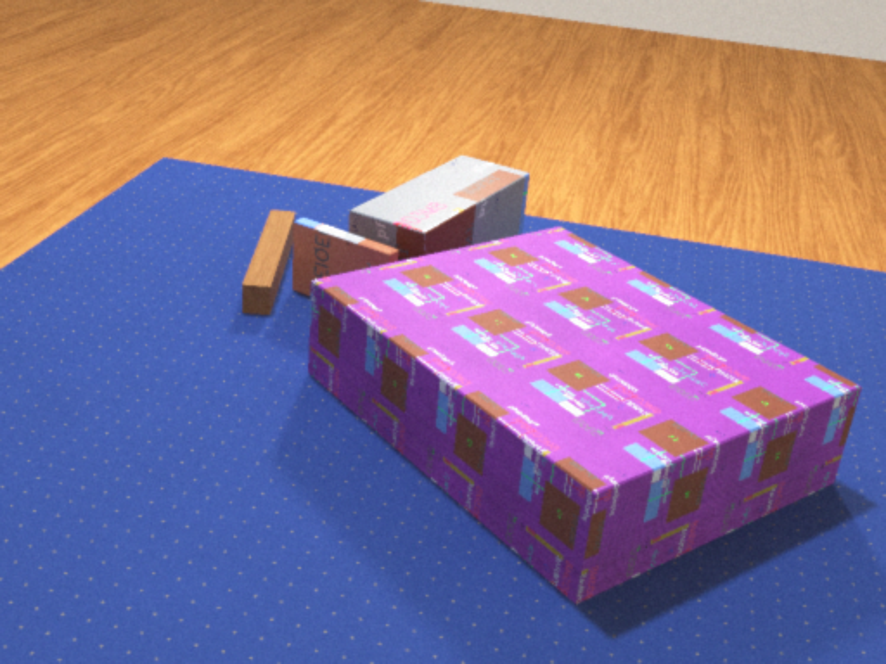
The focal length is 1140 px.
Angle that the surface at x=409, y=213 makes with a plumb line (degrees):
90
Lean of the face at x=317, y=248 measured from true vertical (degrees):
0
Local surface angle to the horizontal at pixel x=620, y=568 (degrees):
90
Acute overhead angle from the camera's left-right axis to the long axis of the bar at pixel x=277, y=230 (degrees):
90
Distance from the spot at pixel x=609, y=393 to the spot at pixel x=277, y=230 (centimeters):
30.9
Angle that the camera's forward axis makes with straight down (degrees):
63
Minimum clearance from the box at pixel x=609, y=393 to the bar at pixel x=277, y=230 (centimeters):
7.1
